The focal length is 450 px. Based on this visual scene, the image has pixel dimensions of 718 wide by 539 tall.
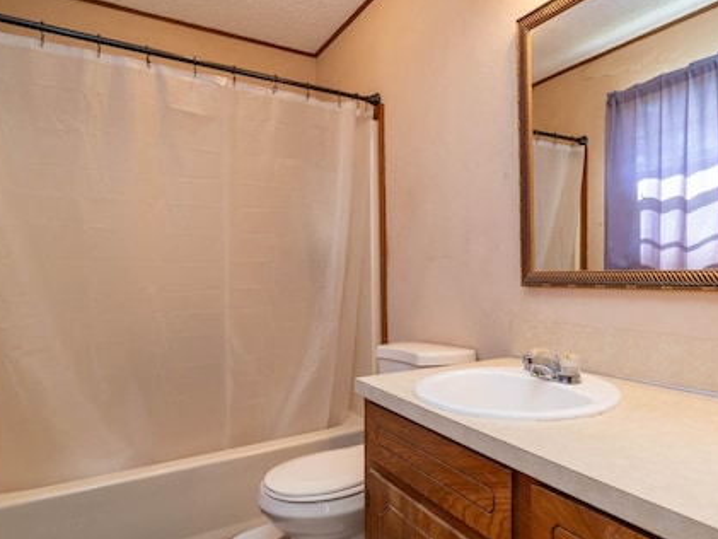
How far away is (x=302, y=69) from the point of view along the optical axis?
9.40ft

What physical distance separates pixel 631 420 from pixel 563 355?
30cm

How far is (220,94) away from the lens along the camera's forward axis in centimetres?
196

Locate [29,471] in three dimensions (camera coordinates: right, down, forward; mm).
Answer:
(-1141, 716, 1702)

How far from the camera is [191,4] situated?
7.81 feet

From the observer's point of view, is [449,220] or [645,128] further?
[449,220]

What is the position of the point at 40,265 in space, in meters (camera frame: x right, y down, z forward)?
(-1.09, -0.01, 1.71)

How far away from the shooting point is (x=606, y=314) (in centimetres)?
113

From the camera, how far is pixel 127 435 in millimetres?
1836

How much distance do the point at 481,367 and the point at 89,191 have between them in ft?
5.04

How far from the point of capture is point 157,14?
251 centimetres

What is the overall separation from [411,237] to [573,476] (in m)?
1.45

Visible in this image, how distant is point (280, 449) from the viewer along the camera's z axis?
1.95 m

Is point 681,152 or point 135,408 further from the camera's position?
point 135,408

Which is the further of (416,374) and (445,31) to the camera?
(445,31)

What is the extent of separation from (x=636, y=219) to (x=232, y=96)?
5.30 feet

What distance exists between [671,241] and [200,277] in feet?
5.47

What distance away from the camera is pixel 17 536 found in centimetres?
157

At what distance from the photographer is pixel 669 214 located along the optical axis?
1.00 meters

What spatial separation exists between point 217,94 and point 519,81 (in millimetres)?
1215

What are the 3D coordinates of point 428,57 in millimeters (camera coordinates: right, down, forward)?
(294, -852, 1839)
